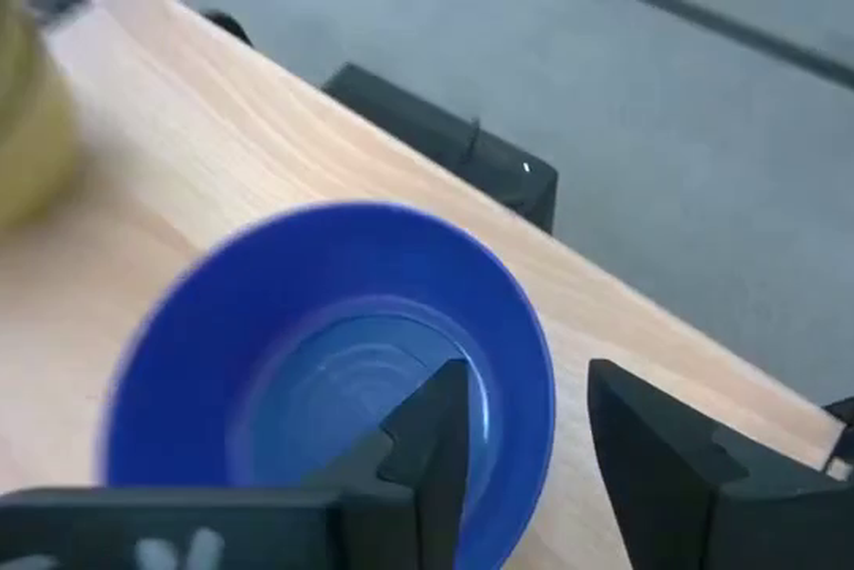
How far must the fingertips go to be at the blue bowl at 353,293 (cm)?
I estimate 9.2 centimetres.
